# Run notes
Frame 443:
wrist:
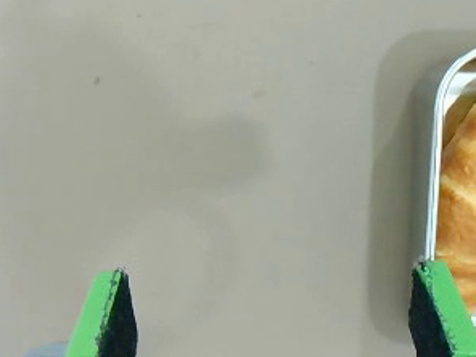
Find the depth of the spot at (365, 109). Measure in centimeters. 30.3 centimeters
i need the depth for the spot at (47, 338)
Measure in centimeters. 32.7 centimeters
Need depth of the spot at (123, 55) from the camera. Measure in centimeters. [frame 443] 29.1 centimeters
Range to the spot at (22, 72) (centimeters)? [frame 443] 29.1 centimeters
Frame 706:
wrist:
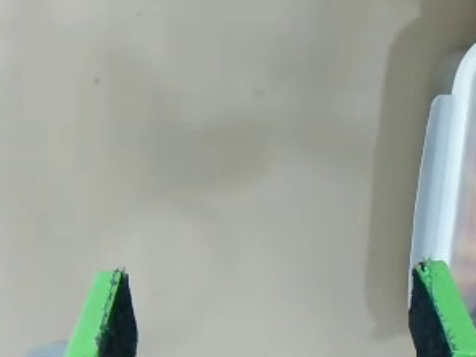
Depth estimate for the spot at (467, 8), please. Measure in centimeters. 29.2 centimeters
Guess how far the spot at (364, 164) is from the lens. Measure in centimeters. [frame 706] 31.0 centimeters
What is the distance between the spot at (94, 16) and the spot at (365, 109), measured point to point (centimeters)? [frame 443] 15.1 centimeters
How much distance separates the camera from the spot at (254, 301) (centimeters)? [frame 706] 32.7 centimeters
